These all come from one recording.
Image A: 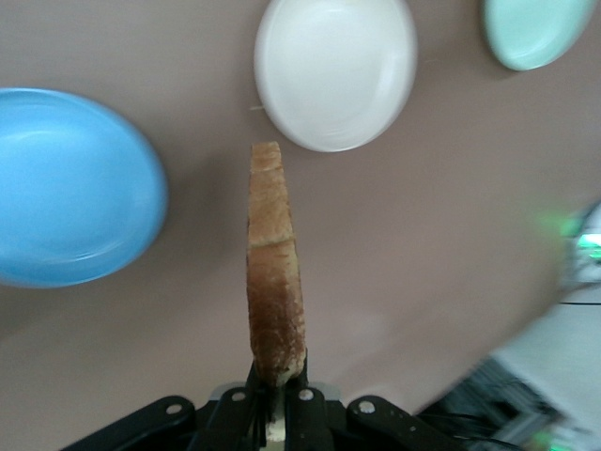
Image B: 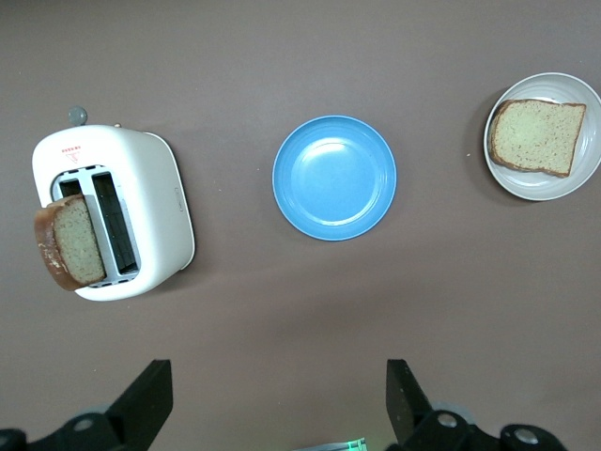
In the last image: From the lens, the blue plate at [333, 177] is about 601 mm away.
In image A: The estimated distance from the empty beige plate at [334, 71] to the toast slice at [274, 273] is 390 mm.
